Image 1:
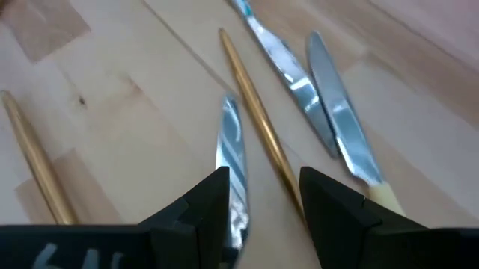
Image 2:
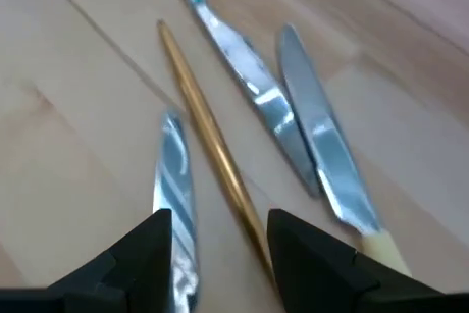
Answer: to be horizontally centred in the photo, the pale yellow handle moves left.
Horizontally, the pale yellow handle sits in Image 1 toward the right.
